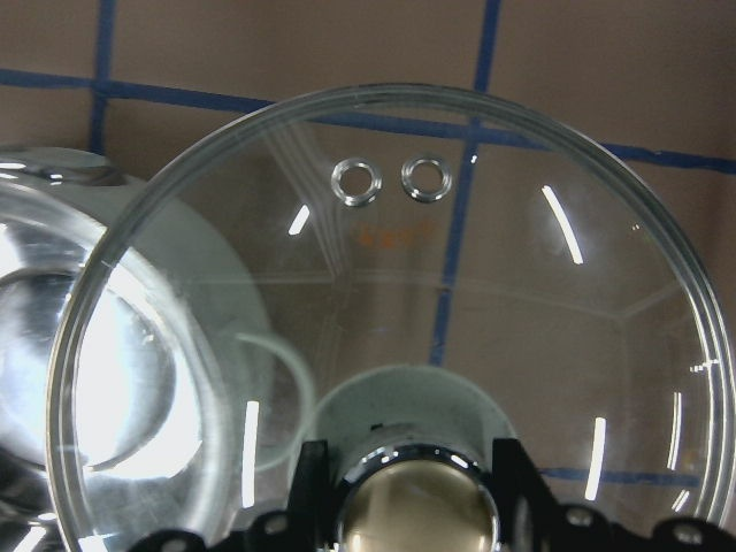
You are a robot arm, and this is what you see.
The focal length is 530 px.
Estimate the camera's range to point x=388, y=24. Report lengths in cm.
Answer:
around 34.6 centimeters
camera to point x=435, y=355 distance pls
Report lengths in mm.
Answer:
around 385 millimeters
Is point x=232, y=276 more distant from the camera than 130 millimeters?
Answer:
yes
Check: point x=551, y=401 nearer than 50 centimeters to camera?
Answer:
yes
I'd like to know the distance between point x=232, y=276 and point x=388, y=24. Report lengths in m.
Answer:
around 0.198 meters
